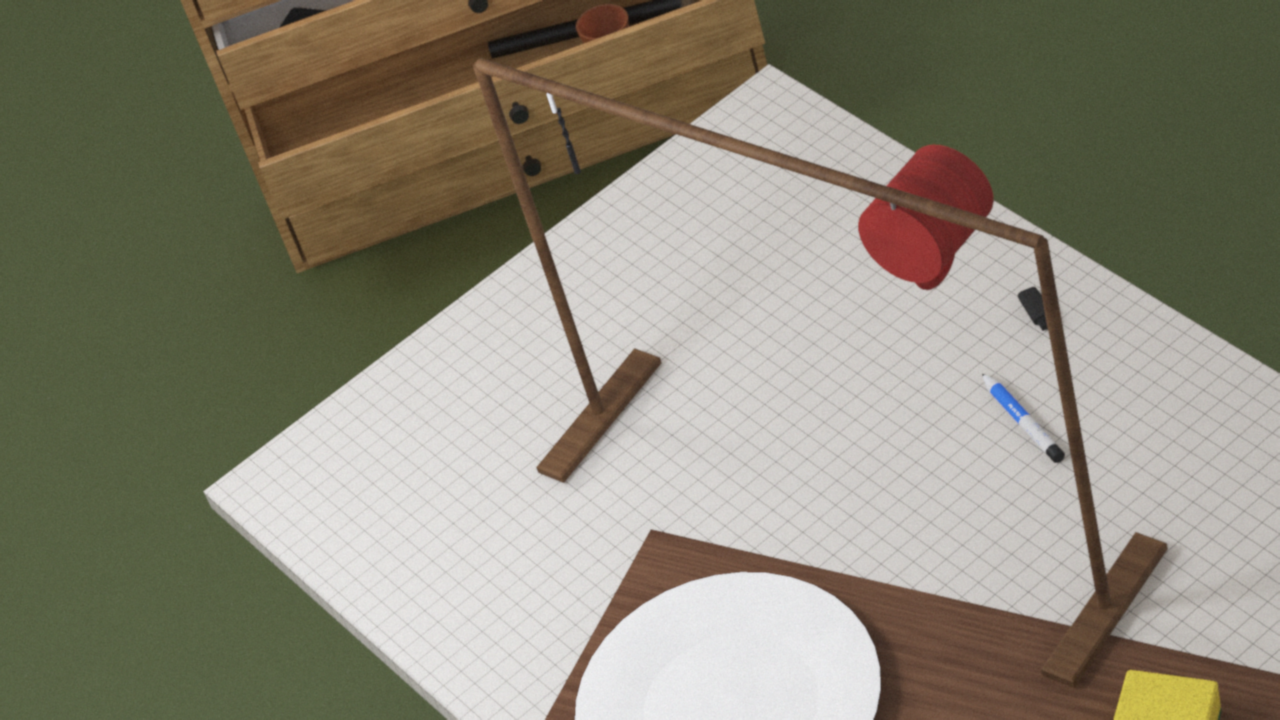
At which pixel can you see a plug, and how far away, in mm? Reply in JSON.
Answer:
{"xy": [1034, 306], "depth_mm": 2811}

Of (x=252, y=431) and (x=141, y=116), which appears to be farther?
(x=141, y=116)

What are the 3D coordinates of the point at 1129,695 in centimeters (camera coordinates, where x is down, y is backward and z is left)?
(26.7, -246.2, -39.0)

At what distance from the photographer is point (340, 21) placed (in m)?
4.104

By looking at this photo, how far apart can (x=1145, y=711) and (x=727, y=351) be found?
23.75 inches

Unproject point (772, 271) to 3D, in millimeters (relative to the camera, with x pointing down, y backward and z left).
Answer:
(-84, -2931, -126)

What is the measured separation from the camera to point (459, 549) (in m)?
2.779

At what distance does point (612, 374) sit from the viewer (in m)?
2.868

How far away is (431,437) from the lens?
2881mm

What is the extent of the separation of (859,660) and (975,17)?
2.102m

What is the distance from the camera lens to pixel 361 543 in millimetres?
2810

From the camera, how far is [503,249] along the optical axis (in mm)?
4398

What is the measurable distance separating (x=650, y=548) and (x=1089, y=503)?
0.442 m

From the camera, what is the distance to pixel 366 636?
2735 mm

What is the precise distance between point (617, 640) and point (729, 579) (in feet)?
0.362

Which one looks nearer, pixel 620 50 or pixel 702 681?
pixel 702 681

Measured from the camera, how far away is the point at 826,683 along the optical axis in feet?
8.453

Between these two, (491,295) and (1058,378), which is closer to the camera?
(1058,378)
